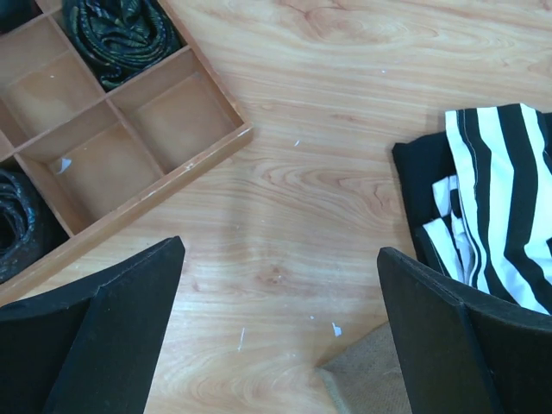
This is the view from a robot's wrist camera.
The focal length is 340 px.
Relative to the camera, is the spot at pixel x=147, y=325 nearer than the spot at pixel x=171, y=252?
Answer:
yes
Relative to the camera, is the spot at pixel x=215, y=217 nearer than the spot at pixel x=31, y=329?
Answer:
no
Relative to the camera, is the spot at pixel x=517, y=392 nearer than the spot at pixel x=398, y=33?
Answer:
yes
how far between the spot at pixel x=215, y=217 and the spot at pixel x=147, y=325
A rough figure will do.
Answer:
217 millimeters
